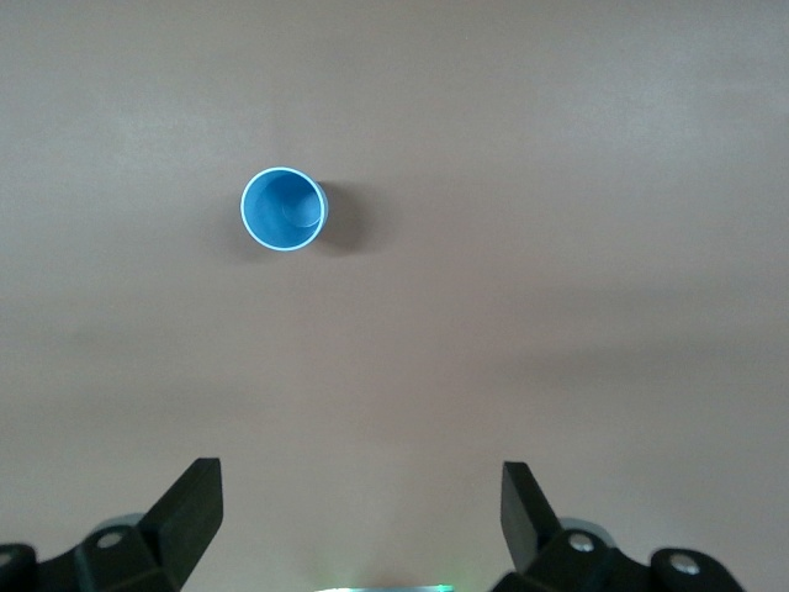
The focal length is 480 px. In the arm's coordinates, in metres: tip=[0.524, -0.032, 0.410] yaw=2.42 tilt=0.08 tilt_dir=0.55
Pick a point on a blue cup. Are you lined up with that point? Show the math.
Blue cup: at (284, 204)
Going straight down, the gripper lands at: (392, 282)
Gap right in the image ≈ -0.124 m
Gap up in the image ≈ 0.093 m
Image right, in the arm's axes = (cos(yaw), sin(yaw)) = (cos(2.42), sin(2.42)) = (-0.751, 0.661)
Image up, in the arm's axes = (-sin(yaw), cos(yaw)) = (-0.661, -0.751)
Move = gap right × image right + gap up × image up = -0.124 × (-0.751, 0.661) + 0.093 × (-0.661, -0.751) = (0.032, -0.152) m
New position = tip + move = (0.524, -0.032) + (0.032, -0.152) = (0.556, -0.184) m
Length of the move = √(0.032² + (-0.152)²) = 0.155 m
Lined up (within 0.02 m)? 0.155 ≥ 0.02, so no
